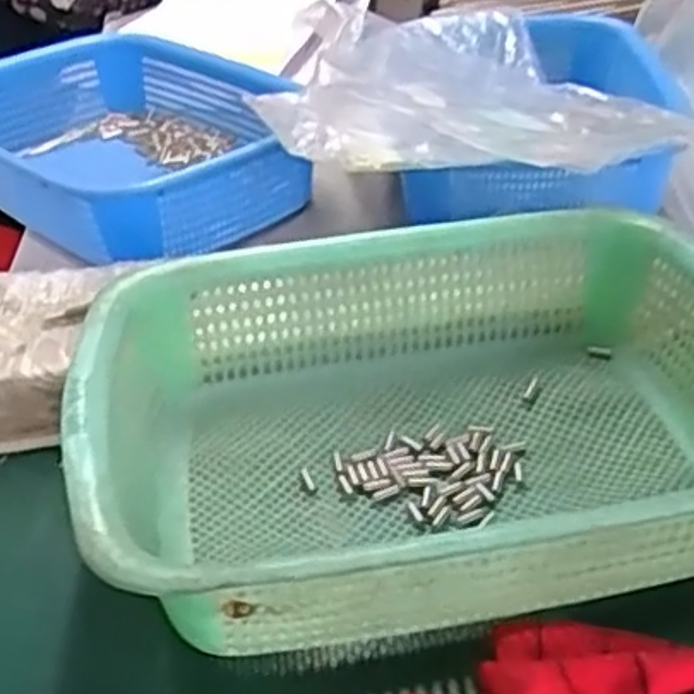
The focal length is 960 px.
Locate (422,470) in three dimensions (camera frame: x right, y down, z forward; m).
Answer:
(0.036, 0.058, 0.448)

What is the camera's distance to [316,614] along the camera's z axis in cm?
33.8

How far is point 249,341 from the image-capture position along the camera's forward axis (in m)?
0.492

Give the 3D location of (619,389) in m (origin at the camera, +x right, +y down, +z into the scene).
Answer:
(0.138, 0.022, 0.479)

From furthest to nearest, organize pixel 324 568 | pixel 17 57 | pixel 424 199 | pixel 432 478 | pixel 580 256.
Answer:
pixel 17 57
pixel 424 199
pixel 580 256
pixel 432 478
pixel 324 568

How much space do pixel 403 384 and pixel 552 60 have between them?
15.52 inches

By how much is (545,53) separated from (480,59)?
0.197ft

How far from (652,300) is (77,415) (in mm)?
285

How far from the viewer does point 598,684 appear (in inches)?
12.48

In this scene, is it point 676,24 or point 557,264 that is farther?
point 676,24

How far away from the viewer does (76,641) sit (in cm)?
38.3

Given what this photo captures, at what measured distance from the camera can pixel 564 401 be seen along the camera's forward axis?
0.479 metres

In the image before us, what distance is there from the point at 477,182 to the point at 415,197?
0.049m

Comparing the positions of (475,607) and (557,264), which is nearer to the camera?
(475,607)

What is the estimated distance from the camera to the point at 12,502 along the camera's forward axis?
46.2 cm

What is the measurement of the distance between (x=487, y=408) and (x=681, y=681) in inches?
7.43

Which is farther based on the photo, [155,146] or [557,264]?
[155,146]

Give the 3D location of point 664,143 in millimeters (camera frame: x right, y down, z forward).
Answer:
(190, -122, 573)

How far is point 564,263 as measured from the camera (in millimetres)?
499

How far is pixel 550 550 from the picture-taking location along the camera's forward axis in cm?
33.8

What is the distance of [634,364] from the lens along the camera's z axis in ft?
1.622

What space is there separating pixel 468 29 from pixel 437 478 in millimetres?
470

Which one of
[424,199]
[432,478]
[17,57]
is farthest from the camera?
[17,57]
